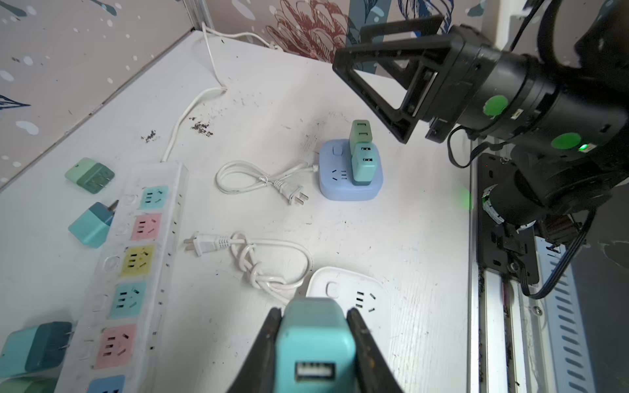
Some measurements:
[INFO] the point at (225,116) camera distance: 43.8 cm
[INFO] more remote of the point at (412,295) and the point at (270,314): the point at (412,295)
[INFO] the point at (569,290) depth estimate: 28.9 cm
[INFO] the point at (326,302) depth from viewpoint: 9.4 cm
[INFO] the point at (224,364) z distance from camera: 24.9 cm
